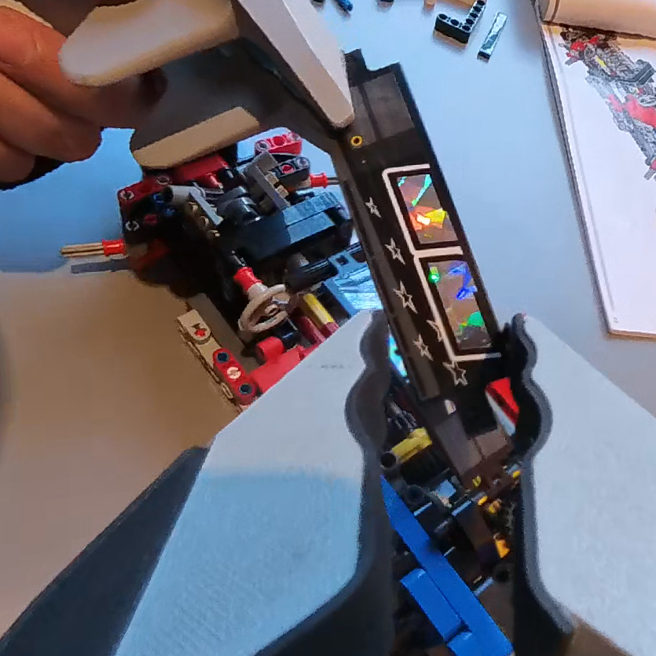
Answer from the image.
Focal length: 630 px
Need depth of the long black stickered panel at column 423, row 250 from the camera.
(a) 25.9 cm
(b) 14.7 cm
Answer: (b)
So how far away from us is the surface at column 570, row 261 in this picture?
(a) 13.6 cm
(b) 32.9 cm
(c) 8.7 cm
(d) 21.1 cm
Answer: (b)
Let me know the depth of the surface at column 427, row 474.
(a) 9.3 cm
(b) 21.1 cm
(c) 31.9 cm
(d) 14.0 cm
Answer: (b)
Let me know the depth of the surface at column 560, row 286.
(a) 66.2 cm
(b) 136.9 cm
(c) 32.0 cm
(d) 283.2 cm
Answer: (c)
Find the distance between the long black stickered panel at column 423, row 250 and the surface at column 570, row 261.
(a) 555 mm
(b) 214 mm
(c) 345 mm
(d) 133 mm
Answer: (b)
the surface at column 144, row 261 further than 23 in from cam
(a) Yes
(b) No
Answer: (b)
